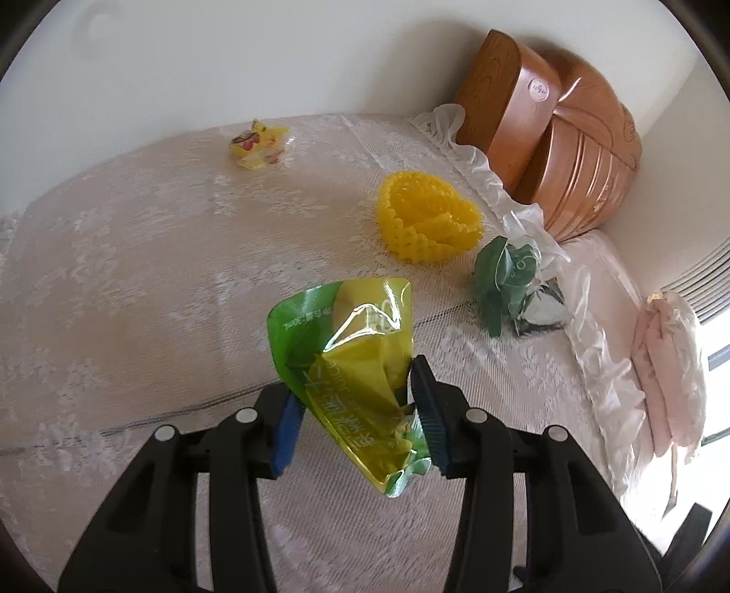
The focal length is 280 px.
Where along the depth axis is the spot at pixel (x=199, y=427), counting from the camera? Tell me briefly.
Approximately 128 mm.
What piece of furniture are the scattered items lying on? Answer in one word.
Bed
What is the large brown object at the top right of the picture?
A brown headboard
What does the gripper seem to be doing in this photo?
It seems to be picking up scattered wrappers and other litter.
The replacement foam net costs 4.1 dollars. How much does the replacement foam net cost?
The replacement foam net costs 4.1 dollars.
please estimate depth for the green pouch at pixel (x=351, y=361)
Tell me briefly.
Around 91 mm.
